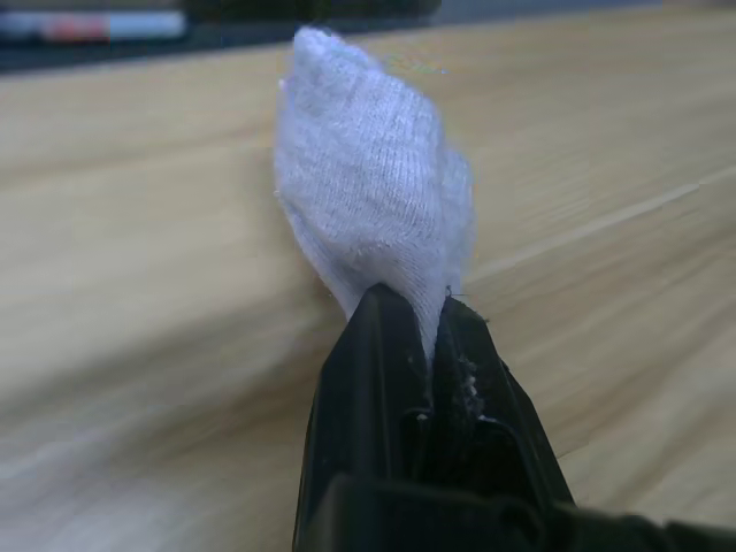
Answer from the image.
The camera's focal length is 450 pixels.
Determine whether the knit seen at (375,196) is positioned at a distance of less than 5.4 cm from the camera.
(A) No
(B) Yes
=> A
